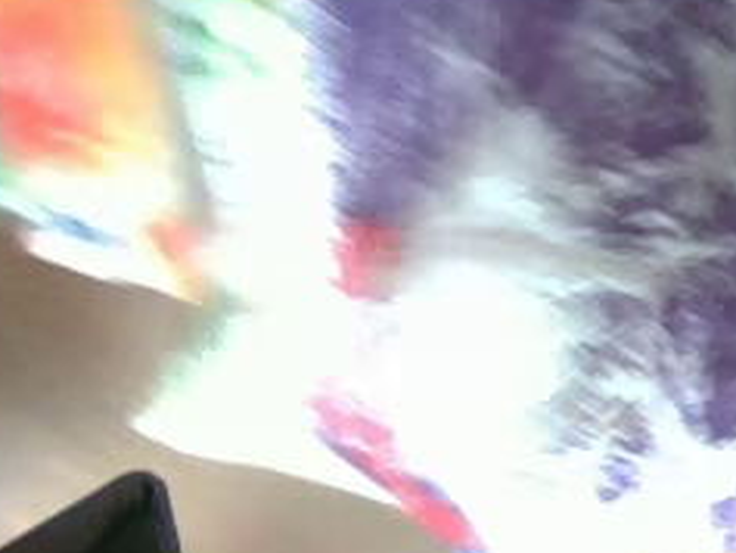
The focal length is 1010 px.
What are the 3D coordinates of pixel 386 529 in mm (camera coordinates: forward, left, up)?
(293, -7, -69)

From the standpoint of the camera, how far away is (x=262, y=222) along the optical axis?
7.03 inches

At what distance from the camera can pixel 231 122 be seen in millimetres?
170

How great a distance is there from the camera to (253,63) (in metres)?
0.160

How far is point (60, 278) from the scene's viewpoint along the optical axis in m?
0.379

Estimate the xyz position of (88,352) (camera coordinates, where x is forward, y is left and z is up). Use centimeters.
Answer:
(39.1, 9.6, -2.5)

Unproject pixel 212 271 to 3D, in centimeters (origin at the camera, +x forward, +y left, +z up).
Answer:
(19.0, 2.6, 0.1)

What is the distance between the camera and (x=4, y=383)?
0.474 metres

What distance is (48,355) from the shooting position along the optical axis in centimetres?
42.3

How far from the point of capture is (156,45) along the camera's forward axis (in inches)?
6.70

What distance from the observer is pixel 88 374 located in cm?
40.0

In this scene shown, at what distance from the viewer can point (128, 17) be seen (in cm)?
17.1
